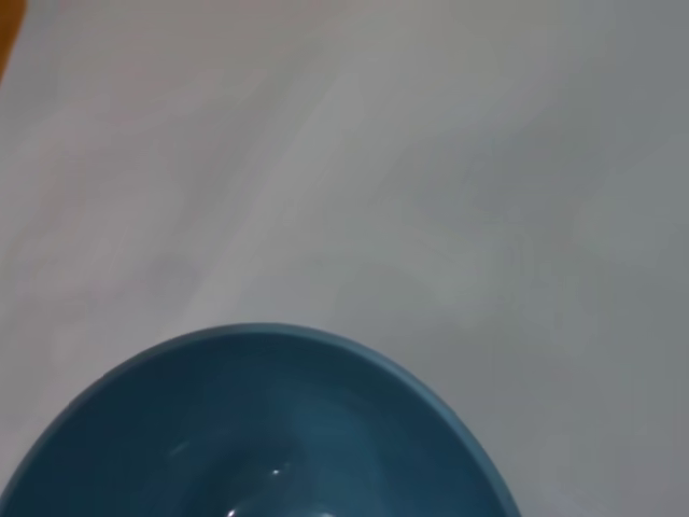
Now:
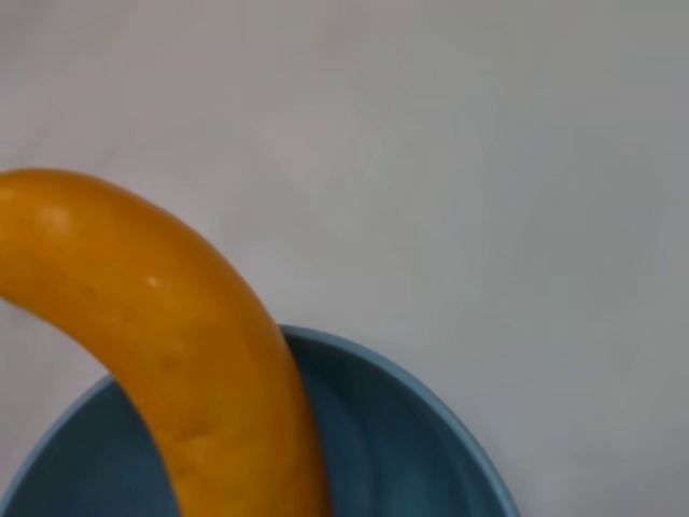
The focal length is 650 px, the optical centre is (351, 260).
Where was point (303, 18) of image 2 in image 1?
[424, 133]
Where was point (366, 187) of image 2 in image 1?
[485, 282]
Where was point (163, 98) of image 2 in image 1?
[298, 199]
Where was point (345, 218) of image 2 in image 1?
[464, 309]
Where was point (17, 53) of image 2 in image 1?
[172, 158]
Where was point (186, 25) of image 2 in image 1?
[320, 137]
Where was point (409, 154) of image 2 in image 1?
[525, 253]
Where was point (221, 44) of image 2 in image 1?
[350, 154]
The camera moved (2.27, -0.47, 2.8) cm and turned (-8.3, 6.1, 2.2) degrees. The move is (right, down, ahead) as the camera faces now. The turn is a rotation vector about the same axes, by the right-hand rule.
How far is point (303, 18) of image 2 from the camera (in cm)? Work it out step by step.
Match in image 1: (424, 133)
Lens distortion: small
With the camera's turn undone = (424, 133) rotated by (8.3, -6.1, -2.2) degrees = (349, 31)
Shift in x = 349 - 303 = 46 px
Pixels from centre = 349 - 351 = -2 px
Depth = (focal length * move right - pixels from centre * move ahead) / shift = (650 * 2.27 - (-2) * 2.8) / 46 = (1475.5 - (-5.6)) / 46 = 1481.1 / 46 = 32.2 cm
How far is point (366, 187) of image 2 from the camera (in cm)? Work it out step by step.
Match in image 1: (485, 282)
Lens distortion: small
With the camera's turn undone = (485, 282) rotated by (8.3, -6.1, -2.2) degrees = (414, 184)
Shift in x = 414 - 366 = 48 px
Pixels from centre = 414 - 351 = 63 px
Depth = (focal length * move right - pixels from centre * move ahead) / shift = (650 * 2.27 - 63 * 2.8) / 48 = (1475.5 - 176.4) / 48 = 1299.1 / 48 = 27.1 cm
